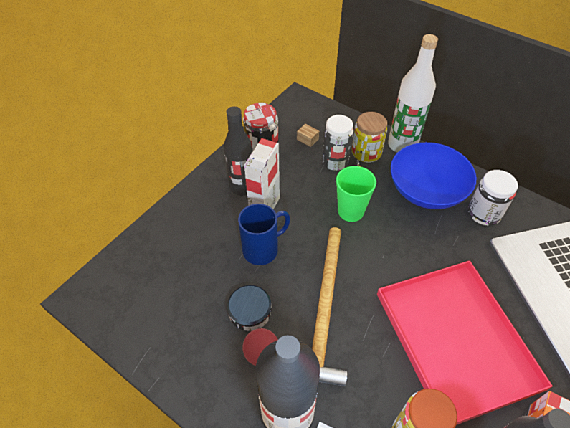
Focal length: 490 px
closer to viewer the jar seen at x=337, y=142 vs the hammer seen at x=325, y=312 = the hammer
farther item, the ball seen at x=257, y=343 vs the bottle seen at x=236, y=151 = the bottle
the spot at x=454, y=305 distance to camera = 97 cm
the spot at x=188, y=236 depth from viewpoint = 108 cm
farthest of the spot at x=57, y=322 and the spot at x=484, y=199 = the spot at x=57, y=322
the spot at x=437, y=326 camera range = 94 cm
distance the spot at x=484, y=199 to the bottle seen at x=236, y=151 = 54 cm
